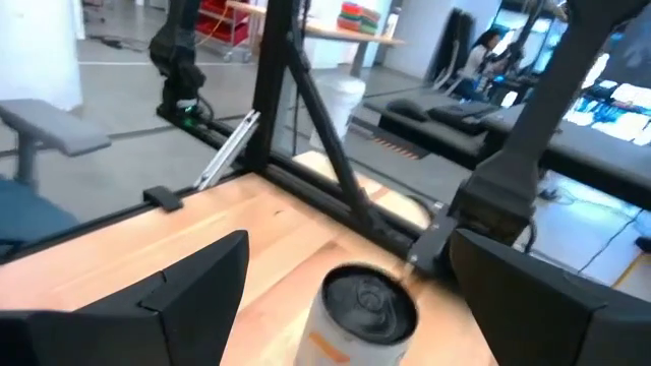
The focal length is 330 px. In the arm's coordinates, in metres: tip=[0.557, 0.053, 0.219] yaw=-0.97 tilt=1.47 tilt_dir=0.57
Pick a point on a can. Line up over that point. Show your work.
Can: pixel (366, 305)
Spot straight below the gripper: below the image
Gap right in the image ≈ 0.031 m
Gap up in the image ≈ 0.038 m
Image right, in the arm's axes = (cos(yaw), sin(yaw)) = (cos(-0.97), sin(-0.97)) = (0.565, -0.825)
Image up, in the arm's axes = (-sin(yaw), cos(yaw)) = (0.825, 0.565)
Move = gap right × image right + gap up × image up = 0.031 × (0.565, -0.825) + 0.038 × (0.825, 0.565) = (0.049, -0.004) m
New position = tip + move = (0.557, 0.053) + (0.049, -0.004) = (0.606, 0.049) m
Distance to move = √(0.049² + (-0.004)²) = 0.049 m
Lined up already (within 0.02 m)? 0.049 ≥ 0.02, so no
